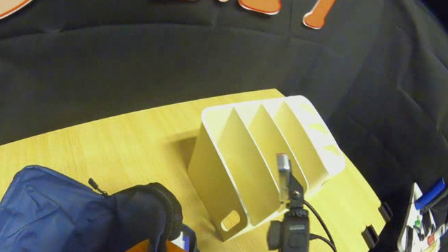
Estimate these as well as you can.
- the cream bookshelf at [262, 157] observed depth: 42 cm
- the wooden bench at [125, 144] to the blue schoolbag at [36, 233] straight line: 35 cm
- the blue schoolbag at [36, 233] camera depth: 21 cm
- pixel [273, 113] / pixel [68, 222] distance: 55 cm
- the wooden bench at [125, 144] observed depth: 53 cm
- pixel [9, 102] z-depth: 31 cm
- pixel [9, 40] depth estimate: 22 cm
